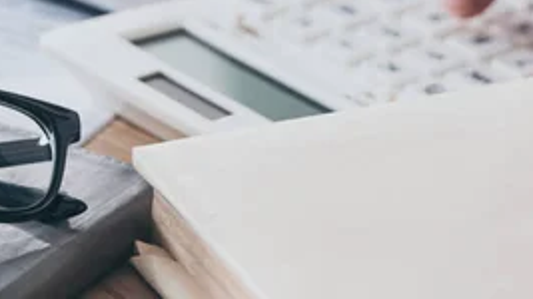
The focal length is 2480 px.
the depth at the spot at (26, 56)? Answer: 756 mm
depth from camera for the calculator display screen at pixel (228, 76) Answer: 710 mm
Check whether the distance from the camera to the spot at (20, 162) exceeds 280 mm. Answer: Yes
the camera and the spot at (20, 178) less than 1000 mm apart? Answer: Yes
